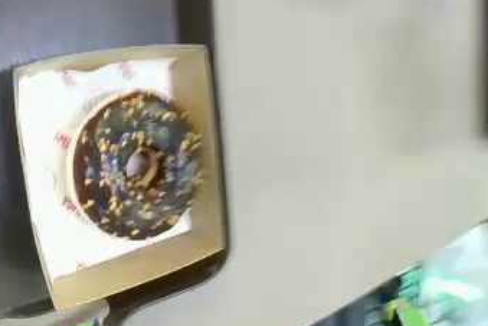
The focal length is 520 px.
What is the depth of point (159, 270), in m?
0.339
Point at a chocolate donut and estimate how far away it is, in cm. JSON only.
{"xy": [137, 166], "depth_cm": 31.3}
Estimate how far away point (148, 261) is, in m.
0.342
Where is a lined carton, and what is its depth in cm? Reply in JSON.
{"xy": [200, 235], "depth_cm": 36.4}
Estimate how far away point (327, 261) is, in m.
0.502
